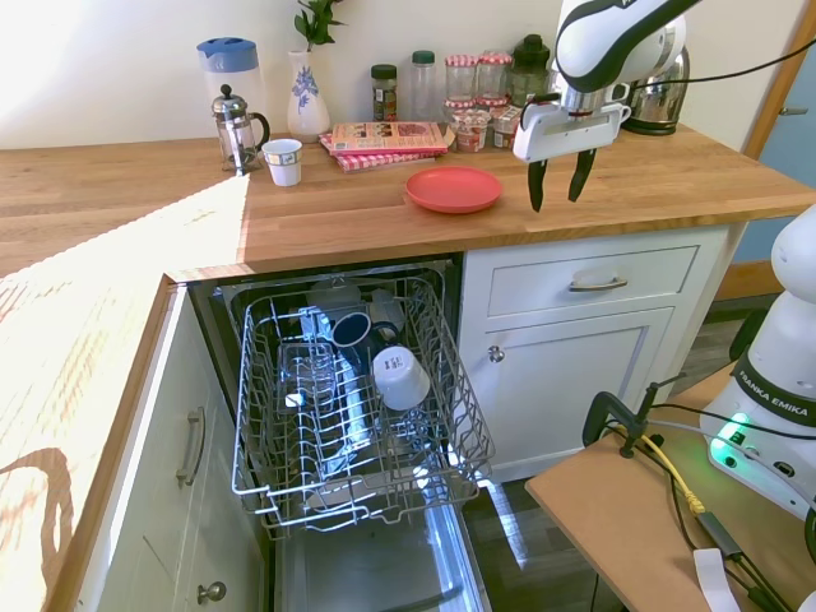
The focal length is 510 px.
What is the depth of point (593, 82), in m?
0.622
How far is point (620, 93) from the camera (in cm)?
78.3
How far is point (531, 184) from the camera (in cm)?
85.3
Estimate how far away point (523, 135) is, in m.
0.771
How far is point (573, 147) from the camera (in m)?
0.817
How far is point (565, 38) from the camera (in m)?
0.619
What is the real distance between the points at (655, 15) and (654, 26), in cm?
1.0
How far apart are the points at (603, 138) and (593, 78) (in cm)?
24.1
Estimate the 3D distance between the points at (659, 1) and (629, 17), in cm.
3.4
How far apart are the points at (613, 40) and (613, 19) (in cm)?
2.1
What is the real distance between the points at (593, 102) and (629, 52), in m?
0.161
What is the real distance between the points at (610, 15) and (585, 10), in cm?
3.5
